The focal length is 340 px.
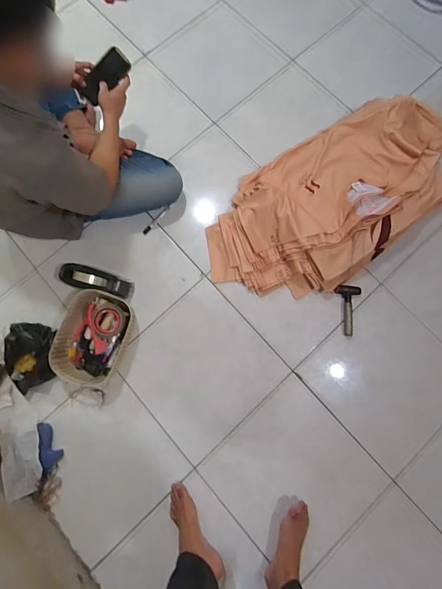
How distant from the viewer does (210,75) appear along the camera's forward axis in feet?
3.821

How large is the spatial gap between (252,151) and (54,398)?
1.078 m

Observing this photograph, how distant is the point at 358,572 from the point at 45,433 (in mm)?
927

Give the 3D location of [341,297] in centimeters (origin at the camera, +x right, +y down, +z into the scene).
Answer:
(36.4, 0.2, 103.3)

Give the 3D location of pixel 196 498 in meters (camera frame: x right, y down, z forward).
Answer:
(-0.066, 0.549, 0.988)

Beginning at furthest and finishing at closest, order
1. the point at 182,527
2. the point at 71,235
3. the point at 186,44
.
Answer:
the point at 186,44 > the point at 71,235 > the point at 182,527

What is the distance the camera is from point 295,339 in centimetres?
104.9

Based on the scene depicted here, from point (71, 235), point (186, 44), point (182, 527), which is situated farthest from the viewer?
point (186, 44)

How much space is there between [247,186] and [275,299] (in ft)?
1.235

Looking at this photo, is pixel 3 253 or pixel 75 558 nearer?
pixel 75 558

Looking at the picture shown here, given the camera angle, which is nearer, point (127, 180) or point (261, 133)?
point (127, 180)

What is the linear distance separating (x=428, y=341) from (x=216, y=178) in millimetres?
847

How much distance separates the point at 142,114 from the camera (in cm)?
114.7

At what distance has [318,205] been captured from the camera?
39.39 inches

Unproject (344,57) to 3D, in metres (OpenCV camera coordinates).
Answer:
(0.474, -0.911, 1.210)

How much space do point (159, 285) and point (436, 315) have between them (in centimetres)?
109.0

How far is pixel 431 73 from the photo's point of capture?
1.130 m

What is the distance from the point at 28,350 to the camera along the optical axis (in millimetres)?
984

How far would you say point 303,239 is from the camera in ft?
3.179

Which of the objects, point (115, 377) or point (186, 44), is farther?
point (186, 44)

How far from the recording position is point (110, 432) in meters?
1.033

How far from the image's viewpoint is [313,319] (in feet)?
3.443

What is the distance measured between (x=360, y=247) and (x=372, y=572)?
2.824ft
